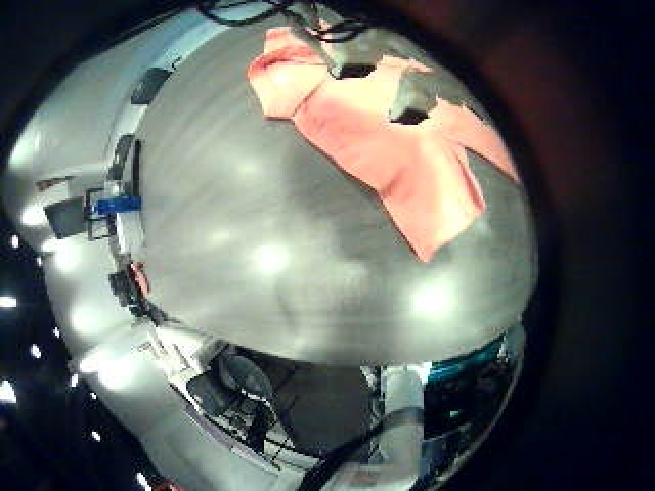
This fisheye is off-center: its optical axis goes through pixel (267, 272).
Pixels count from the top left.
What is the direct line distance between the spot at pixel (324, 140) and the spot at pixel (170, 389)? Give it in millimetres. 4816 millimetres
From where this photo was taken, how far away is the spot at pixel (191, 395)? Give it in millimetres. 957 millimetres
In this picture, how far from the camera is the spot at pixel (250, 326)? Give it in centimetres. 34.5 centimetres
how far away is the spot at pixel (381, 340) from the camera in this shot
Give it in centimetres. 19.6 centimetres
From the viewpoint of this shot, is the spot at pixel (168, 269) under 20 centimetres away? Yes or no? No
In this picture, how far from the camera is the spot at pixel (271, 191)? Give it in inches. 9.0 inches
